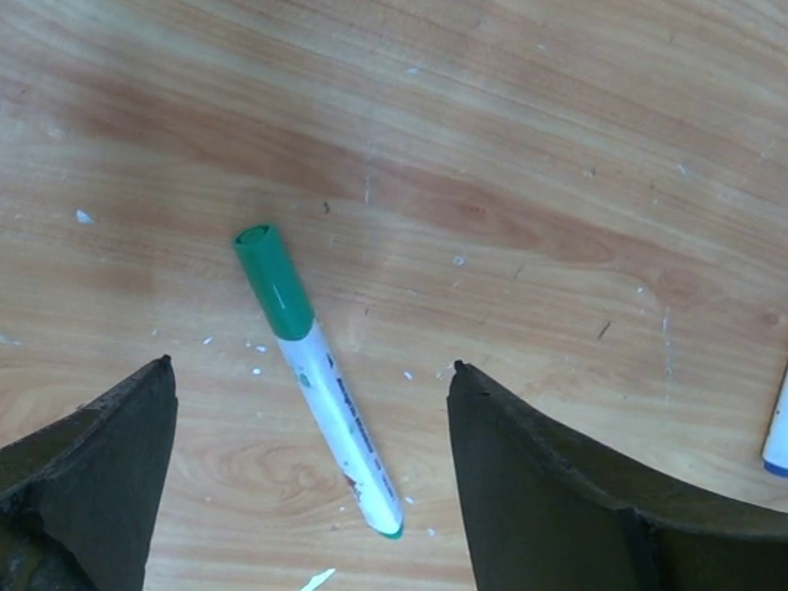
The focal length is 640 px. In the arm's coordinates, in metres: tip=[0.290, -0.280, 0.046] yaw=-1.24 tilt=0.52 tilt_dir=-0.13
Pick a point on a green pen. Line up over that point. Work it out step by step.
Green pen: at (319, 379)
Where the gripper would land: (289, 329)
Gap right in the image ≈ 0.008 m
Gap up in the image ≈ -0.017 m
Image right, in the arm's axes = (cos(yaw), sin(yaw)) = (cos(-1.24), sin(-1.24)) = (0.325, -0.946)
Image up, in the arm's axes = (-sin(yaw), cos(yaw)) = (0.946, 0.325)
Move = gap right * image right + gap up * image up = 0.008 * (0.325, -0.946) + (-0.017) * (0.946, 0.325) = (-0.013, -0.013) m
Target = tip + move = (0.290, -0.280) + (-0.013, -0.013) = (0.277, -0.293) m
Distance to move = sqrt((-0.013)^2 + (-0.013)^2) = 0.018 m
Lined up to begin with (within 0.02 m)? 0.018 < 0.02, so yes
